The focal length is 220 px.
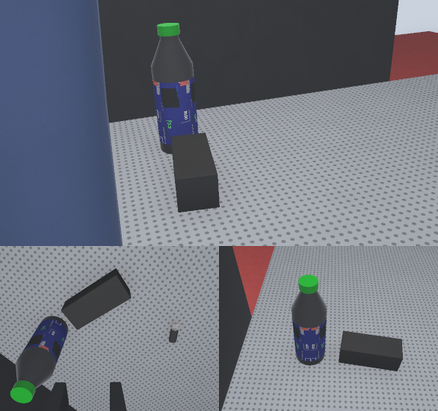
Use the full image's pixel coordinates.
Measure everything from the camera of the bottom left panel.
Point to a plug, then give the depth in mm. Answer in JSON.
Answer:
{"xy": [174, 332], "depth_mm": 439}

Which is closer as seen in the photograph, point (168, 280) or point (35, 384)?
point (35, 384)

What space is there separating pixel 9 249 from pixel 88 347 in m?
0.241

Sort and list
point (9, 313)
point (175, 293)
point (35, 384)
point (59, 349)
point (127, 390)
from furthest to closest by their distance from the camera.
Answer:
point (127, 390), point (9, 313), point (175, 293), point (59, 349), point (35, 384)

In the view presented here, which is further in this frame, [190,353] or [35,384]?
[190,353]

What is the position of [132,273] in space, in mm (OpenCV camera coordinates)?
(42, -99, 394)

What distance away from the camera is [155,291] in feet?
1.344

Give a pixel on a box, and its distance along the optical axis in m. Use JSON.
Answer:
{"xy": [96, 299], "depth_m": 0.373}

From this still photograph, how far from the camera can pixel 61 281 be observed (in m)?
0.405

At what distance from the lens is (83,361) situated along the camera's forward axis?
1.627 ft

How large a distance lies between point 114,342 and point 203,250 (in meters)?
0.242

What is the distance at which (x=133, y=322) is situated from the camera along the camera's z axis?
44.4cm

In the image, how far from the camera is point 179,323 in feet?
1.450

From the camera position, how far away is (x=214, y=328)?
0.446m

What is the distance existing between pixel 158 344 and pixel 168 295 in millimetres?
112

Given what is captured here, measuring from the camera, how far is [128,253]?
37.7 cm

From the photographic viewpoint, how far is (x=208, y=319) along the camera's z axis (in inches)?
17.17

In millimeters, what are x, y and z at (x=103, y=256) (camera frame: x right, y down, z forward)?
(-10, -125, 381)

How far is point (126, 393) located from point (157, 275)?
29.9 cm

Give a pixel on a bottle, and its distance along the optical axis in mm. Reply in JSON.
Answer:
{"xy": [39, 358], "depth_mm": 328}
